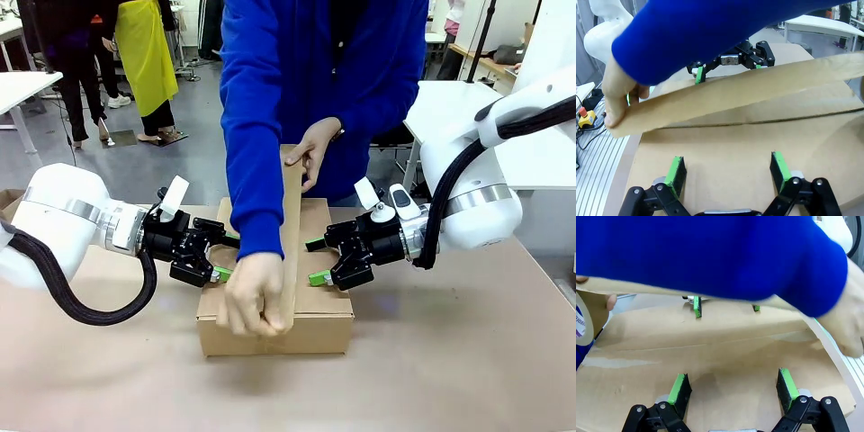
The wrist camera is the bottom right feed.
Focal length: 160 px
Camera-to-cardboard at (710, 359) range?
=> 0.189 m
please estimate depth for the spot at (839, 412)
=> 0.069 m
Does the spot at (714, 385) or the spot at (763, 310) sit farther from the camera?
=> The spot at (763, 310)
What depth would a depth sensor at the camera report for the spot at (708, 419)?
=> 0.130 m
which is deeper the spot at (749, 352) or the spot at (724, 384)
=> The spot at (749, 352)
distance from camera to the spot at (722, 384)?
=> 0.161 m
